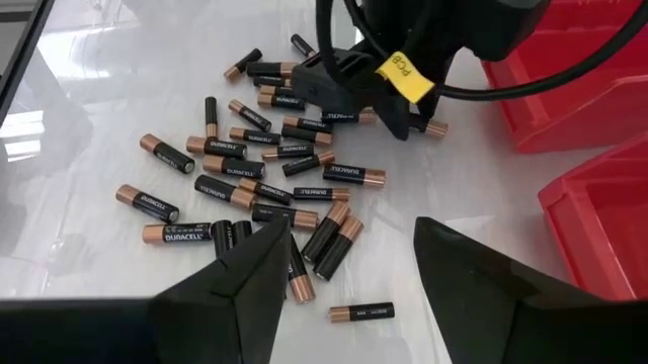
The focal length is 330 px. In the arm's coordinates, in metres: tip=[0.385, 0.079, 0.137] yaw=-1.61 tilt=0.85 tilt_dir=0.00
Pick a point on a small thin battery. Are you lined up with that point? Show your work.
Small thin battery: at (375, 311)
Spot straight below the gripper: (346, 298)
Offset right in the picture: about 0.018 m
Offset up in the picture: about -0.009 m
Picture right, in the arm's axes = (cos(yaw), sin(yaw)) = (cos(-1.61), sin(-1.61)) = (-0.039, -0.999)
Picture up, in the arm's axes = (-sin(yaw), cos(yaw)) = (0.999, -0.039)
Move = offset right * picture right + offset up * picture up = 0.018 * (-0.039, -0.999) + (-0.009) * (0.999, -0.039) = (-0.010, -0.018) m
New position = tip + move = (0.385, 0.079) + (-0.010, -0.018) = (0.375, 0.061) m
Length of the move = sqrt((-0.010)^2 + (-0.018)^2) = 0.021 m
Lined up (within 0.02 m)? 0.021 >= 0.02, so no
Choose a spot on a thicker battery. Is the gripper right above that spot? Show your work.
Thicker battery: at (314, 251)
Spot straight below the gripper: (346, 298)
Offset right in the picture: about -0.022 m
Offset up in the picture: about 0.030 m
Picture right, in the arm's axes = (cos(yaw), sin(yaw)) = (cos(-1.61), sin(-1.61)) = (-0.039, -0.999)
Picture up, in the arm's axes = (-sin(yaw), cos(yaw)) = (0.999, -0.039)
Move = offset right * picture right + offset up * picture up = -0.022 * (-0.039, -0.999) + 0.030 * (0.999, -0.039) = (0.031, 0.021) m
New position = tip + move = (0.385, 0.079) + (0.031, 0.021) = (0.416, 0.100) m
Length of the move = sqrt(0.031^2 + 0.021^2) = 0.037 m
Lined up (within 0.02 m)? 0.037 >= 0.02, so no
